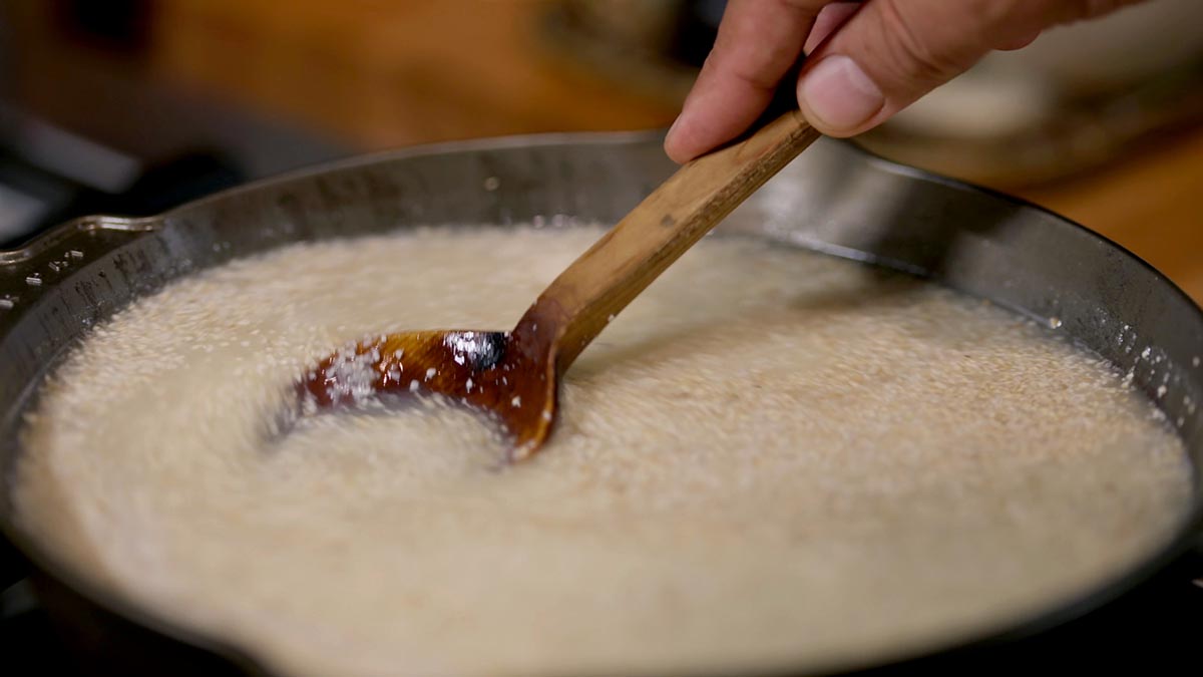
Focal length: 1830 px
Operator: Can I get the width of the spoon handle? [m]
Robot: 0.016 metres
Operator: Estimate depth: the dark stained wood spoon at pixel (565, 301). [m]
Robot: 0.450 metres
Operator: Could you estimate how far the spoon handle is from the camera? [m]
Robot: 0.450 metres
